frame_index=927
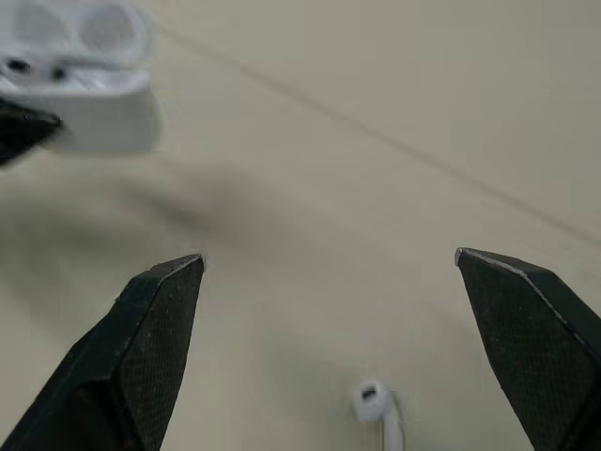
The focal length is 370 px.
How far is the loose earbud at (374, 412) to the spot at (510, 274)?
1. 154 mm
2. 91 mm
2
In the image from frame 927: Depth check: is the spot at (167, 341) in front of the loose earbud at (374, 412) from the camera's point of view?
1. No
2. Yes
2
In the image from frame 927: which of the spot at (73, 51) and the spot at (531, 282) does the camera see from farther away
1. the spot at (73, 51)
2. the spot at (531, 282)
1
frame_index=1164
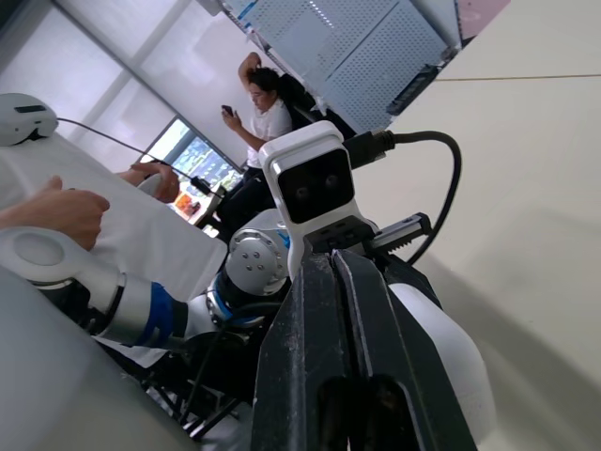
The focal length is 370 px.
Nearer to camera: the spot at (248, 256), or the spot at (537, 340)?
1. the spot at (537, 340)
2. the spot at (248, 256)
1
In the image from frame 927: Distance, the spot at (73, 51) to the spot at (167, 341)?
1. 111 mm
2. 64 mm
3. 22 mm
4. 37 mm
1
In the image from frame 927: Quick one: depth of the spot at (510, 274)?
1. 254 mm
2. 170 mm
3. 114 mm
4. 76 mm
4
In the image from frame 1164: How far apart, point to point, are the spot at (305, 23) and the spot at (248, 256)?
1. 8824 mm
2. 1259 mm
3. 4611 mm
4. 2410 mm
2
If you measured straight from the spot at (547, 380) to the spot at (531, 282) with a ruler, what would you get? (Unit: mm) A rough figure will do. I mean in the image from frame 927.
18 mm
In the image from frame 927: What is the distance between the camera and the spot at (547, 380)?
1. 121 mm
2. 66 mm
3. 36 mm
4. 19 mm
2
